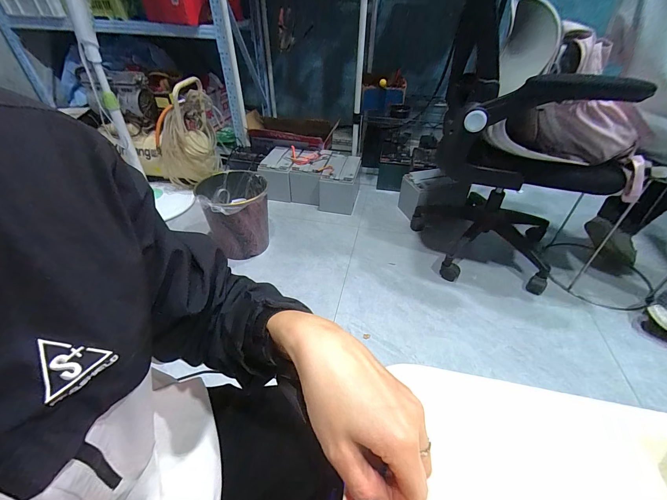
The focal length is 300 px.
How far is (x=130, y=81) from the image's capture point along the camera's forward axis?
4.216ft

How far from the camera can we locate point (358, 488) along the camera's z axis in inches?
7.15

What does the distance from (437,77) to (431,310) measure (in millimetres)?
1223

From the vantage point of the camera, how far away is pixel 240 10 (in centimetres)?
155.4

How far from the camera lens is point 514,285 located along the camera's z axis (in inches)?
41.94

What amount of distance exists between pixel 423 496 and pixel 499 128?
0.838 m

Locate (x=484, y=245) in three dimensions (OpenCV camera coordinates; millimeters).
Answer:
(576, -19, 1151)

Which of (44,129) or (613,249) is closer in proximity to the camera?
(44,129)

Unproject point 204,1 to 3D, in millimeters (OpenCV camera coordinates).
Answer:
(-532, -1022, 1245)

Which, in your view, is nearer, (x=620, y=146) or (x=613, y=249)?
(x=620, y=146)

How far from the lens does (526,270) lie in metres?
1.137

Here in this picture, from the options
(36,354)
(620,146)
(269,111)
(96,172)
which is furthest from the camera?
(269,111)

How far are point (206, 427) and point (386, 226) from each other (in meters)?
1.081

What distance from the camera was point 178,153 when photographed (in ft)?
4.421

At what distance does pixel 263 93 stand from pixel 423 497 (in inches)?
74.82

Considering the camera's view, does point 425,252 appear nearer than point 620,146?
No

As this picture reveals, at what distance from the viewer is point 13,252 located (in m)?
0.158

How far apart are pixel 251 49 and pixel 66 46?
2.774 feet

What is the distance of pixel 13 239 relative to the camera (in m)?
0.159

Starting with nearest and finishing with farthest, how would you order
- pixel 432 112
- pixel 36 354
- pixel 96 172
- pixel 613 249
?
pixel 36 354, pixel 96 172, pixel 613 249, pixel 432 112

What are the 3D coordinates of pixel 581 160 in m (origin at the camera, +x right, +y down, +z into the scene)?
(0.655, -0.236, 0.798)

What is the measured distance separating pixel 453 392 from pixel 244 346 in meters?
0.191

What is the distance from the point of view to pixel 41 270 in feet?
0.549
